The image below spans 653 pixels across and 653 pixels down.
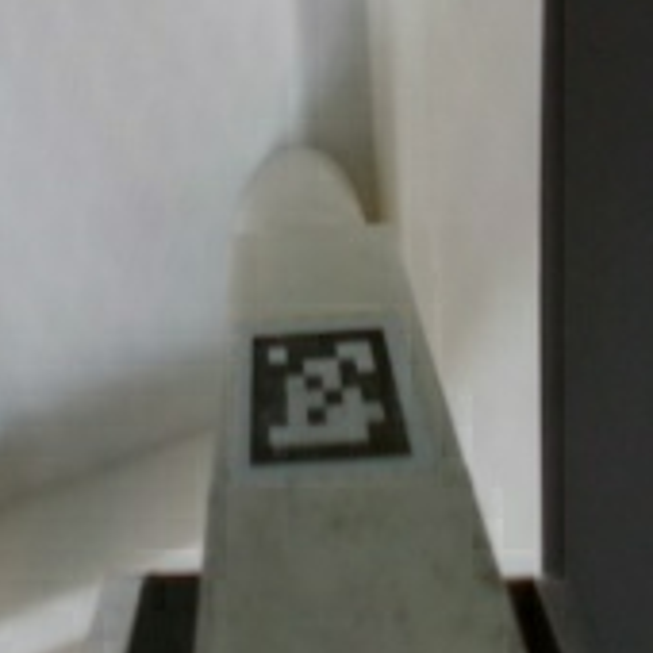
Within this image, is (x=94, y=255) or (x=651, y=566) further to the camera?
(x=651, y=566)

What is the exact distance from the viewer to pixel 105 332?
14.0cm

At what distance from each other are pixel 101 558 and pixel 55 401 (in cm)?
2.8

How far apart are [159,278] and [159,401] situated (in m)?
0.016

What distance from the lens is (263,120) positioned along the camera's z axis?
0.134 meters

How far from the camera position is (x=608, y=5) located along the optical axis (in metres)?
0.142

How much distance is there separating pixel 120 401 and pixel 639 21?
5.13 inches

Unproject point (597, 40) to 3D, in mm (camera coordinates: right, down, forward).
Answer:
(63, -37, 144)

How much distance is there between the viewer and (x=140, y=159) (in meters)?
0.132

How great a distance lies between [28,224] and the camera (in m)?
0.132

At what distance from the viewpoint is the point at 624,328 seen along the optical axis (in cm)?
16.3

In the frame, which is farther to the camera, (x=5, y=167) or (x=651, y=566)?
(x=651, y=566)

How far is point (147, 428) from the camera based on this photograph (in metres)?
0.138

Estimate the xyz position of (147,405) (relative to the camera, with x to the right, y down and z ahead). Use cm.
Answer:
(-4.2, 1.0, 14.0)

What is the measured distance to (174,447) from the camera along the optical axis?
0.138 metres

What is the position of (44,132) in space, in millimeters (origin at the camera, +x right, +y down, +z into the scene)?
(-61, -24, 128)

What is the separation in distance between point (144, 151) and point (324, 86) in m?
0.041

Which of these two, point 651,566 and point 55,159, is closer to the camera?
point 55,159

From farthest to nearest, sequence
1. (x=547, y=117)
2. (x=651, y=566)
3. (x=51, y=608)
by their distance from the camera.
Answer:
1. (x=651, y=566)
2. (x=547, y=117)
3. (x=51, y=608)

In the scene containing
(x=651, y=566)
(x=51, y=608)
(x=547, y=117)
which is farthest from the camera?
(x=651, y=566)

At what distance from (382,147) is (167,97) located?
0.047m

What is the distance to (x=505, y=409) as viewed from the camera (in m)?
0.135

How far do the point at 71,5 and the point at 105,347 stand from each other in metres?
0.044
